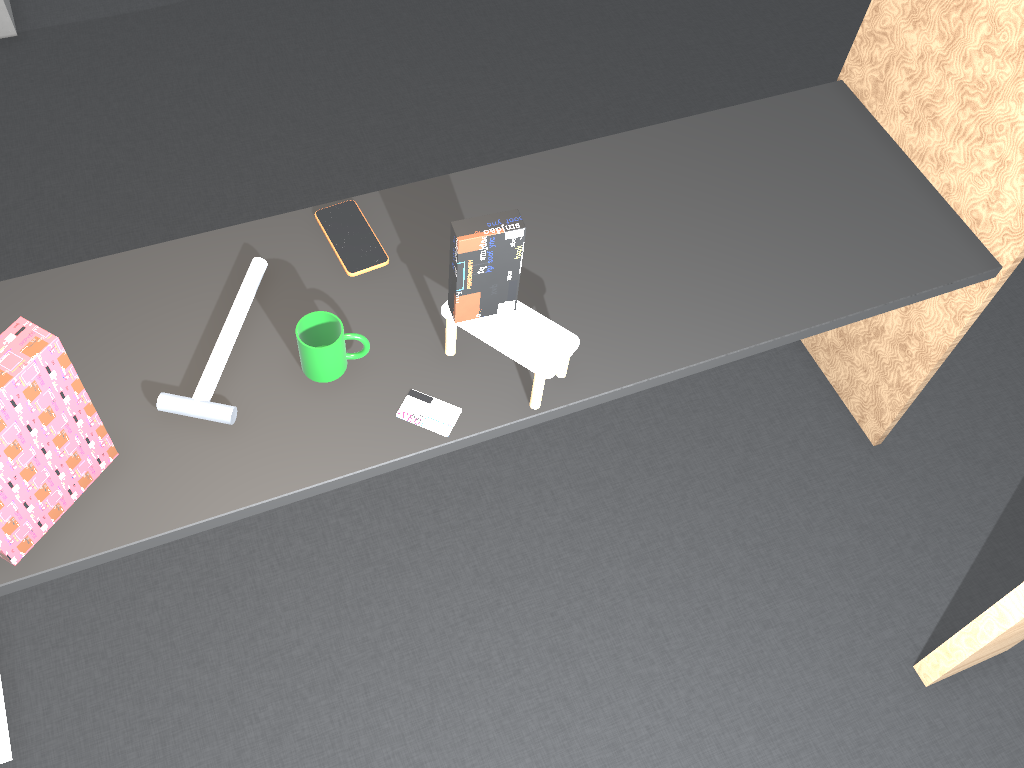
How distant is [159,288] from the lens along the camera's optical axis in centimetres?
157.1

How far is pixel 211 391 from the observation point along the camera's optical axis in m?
1.452

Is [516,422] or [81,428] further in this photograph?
[516,422]

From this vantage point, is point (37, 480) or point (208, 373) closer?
point (37, 480)

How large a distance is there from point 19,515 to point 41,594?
74.3 centimetres

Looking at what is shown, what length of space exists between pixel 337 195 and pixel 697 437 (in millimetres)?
1100

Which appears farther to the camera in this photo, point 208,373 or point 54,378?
point 208,373

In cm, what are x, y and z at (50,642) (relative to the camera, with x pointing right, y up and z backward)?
(-86.6, -48.5, -185.8)

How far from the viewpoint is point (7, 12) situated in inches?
106.82

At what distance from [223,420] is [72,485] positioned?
0.217m

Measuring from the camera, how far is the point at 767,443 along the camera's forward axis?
222.2cm

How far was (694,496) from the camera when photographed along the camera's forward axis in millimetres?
2133

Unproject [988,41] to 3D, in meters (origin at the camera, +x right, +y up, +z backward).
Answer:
(0.783, 0.562, -1.627)

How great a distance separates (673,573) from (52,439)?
1.241 meters

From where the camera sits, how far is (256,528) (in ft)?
6.613

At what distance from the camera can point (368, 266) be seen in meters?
1.617

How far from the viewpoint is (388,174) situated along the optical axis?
8.507 feet
